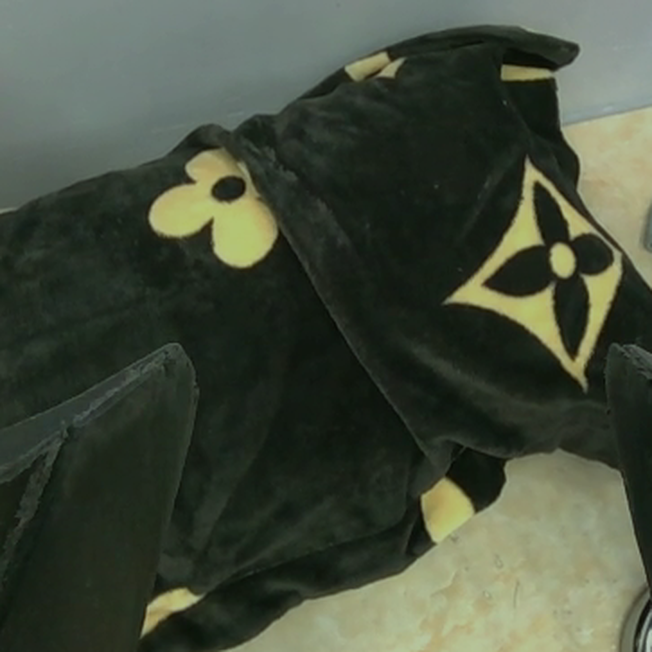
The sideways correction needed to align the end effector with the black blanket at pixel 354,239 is 28 millimeters to the left.
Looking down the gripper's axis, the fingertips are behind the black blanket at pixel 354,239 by 205 millimeters.
